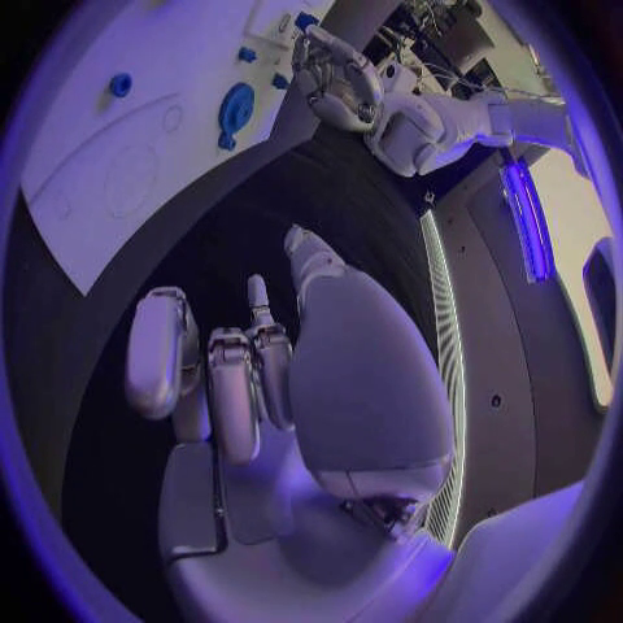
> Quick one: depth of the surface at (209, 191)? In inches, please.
Approximately 10.1 in.
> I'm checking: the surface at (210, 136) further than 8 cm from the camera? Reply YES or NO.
YES.
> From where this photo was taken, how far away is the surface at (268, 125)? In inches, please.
Approximately 10.6 in.
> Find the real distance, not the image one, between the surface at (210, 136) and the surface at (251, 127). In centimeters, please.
Approximately 10.1 cm.
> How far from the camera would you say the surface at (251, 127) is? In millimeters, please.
Approximately 231 mm.
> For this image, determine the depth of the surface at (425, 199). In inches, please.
Approximately 84.2 in.
